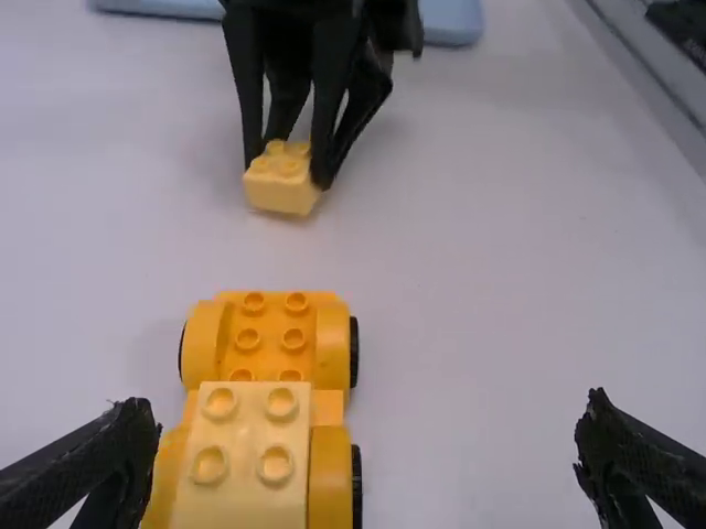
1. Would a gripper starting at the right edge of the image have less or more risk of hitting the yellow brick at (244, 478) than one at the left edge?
less
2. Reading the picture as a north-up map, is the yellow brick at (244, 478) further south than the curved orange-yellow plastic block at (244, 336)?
yes
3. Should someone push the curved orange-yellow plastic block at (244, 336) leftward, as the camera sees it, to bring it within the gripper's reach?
no
